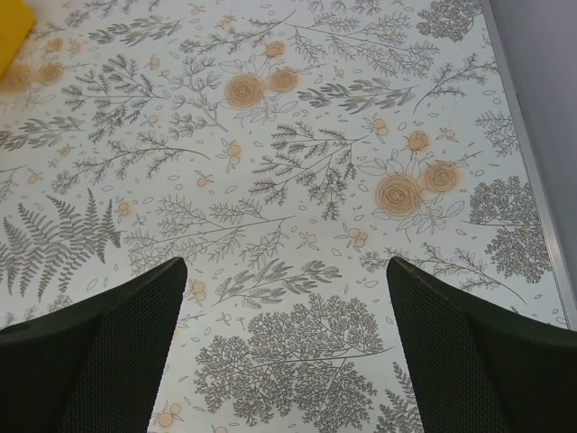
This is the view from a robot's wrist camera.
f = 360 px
Input: Does the spot at column 442, row 179 fall at a range of less than 100 millimetres from the camera? True or false?
Output: False
Input: Tell me the distance from the viewpoint to the spot at column 509, row 342. Report lengths in millimeters. Roughly is fine.
Output: ~67 millimetres
Input: Depth reading at the spot at column 512, row 355 (millimeters)? Roughly is fine.
Output: ~66 millimetres
Input: If I drew a straight line from the spot at column 442, row 179 to the spot at column 555, row 198, how long would it be (millimeters)? Roughly is fine.
Output: ~94 millimetres
